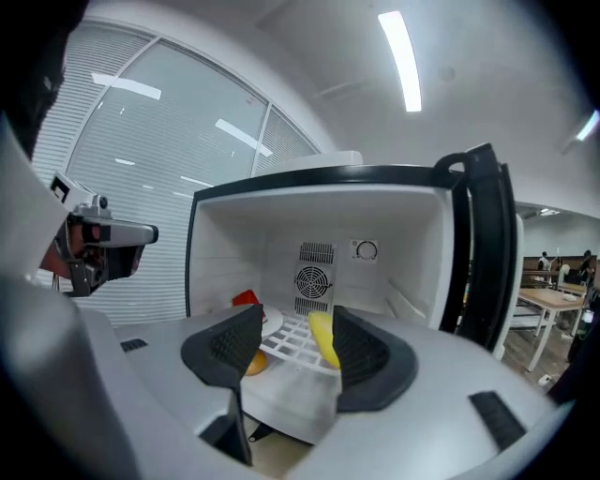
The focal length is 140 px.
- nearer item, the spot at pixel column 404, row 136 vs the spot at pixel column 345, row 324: the spot at pixel column 345, row 324
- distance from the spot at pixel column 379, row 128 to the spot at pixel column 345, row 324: 3030 mm
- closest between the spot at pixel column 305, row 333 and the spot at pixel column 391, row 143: the spot at pixel column 305, row 333
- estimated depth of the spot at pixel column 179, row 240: 635 mm
